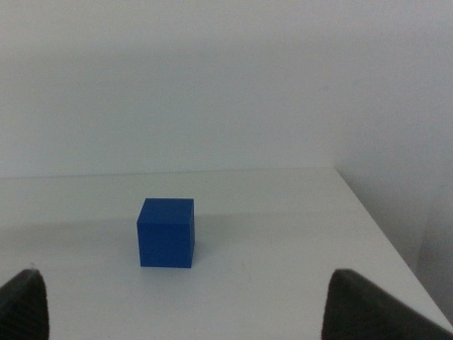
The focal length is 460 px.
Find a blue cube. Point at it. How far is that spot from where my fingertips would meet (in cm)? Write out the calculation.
Where the fingertips would meet: pixel (187, 303), depth ≈ 11.9 cm
Blue cube: pixel (166, 232), depth ≈ 42.6 cm
Forward = object depth - fingertip depth = 42.6 - 11.9 = 30.7 cm
Right of the fingertips ≈ -0.3 cm
Down from the fingertips ≈ 1.6 cm
Distance = √(forward² + right² + down²) = √(30.7² + (-0.3)² + 1.6²) = 30.7 cm
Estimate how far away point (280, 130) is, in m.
0.625
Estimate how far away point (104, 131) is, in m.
0.636
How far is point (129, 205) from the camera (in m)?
0.570
